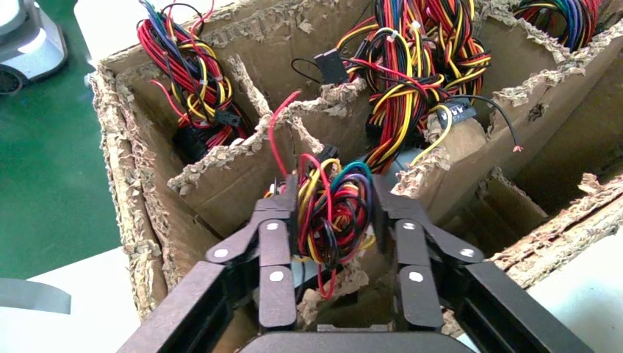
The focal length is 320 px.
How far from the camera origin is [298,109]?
0.673ft

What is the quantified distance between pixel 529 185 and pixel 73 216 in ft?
4.499

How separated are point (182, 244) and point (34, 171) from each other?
1502 millimetres

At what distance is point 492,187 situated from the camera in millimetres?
314

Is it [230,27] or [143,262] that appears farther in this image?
[230,27]

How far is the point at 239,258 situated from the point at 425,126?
0.163 metres

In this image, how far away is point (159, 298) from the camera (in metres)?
0.146

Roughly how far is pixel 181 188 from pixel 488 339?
6.85 inches

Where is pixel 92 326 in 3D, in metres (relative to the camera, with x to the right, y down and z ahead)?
(-0.487, 0.321, 0.697)

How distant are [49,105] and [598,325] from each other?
75.05 inches

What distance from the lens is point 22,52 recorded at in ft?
4.552

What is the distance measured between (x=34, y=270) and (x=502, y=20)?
1.446m

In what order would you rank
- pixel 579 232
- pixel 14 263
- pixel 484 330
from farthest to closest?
1. pixel 14 263
2. pixel 579 232
3. pixel 484 330

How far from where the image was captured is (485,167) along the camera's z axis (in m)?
0.268

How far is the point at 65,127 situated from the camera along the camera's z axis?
4.456ft

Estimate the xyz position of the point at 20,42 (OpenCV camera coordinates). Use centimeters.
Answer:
(-125.6, -59.0, 136.1)

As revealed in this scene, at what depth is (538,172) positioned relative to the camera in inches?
13.64

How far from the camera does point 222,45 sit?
242 mm

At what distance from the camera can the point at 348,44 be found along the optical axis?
0.874 feet

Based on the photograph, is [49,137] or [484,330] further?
[49,137]

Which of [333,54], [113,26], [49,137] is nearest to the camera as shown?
[333,54]

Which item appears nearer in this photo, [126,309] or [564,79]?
[564,79]

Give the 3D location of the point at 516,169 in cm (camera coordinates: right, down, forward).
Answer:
(22.1, -1.2, 34.5)
